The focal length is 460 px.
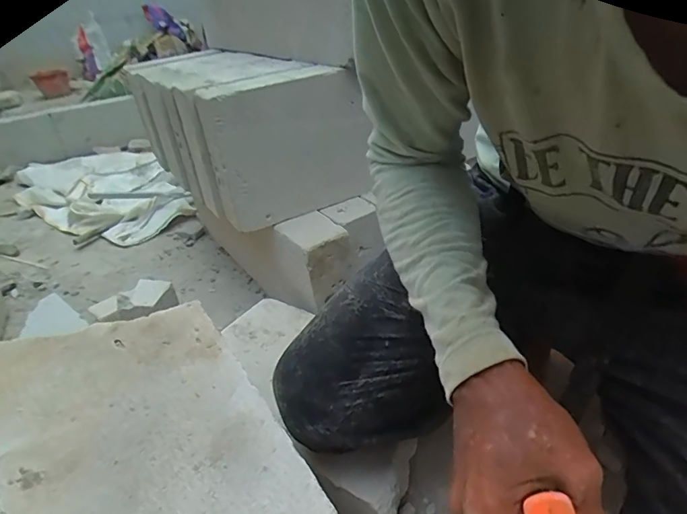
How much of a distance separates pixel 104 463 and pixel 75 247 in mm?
946

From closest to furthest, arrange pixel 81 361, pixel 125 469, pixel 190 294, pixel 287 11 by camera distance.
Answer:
1. pixel 125 469
2. pixel 81 361
3. pixel 287 11
4. pixel 190 294

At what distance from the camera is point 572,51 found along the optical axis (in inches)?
8.42

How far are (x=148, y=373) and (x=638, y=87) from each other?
0.41 meters

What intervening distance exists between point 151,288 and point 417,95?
2.078 ft

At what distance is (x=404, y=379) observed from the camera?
418 millimetres

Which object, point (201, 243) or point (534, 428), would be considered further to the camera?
point (201, 243)

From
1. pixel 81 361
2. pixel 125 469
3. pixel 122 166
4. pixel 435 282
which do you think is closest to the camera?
pixel 435 282

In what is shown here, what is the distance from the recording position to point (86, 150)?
1.76 metres

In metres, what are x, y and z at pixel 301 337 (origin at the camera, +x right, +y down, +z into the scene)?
(-0.041, 0.079, 0.448)

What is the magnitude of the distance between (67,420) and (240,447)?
0.479ft

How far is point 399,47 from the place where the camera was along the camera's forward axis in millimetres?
286

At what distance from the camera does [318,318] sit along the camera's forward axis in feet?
1.50

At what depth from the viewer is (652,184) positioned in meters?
0.24

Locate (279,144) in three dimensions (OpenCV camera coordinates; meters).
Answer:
(-0.090, -0.157, 0.636)

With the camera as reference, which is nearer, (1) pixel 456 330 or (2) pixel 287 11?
(1) pixel 456 330

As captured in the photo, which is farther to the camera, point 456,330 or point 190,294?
point 190,294

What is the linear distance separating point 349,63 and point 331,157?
0.14 metres

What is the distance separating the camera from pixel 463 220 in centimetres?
34.4

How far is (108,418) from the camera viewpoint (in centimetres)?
37.5

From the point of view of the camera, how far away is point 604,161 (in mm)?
245

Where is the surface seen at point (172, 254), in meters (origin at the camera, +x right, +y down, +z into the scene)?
(-0.406, -0.006, 1.084)

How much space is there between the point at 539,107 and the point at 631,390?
231mm
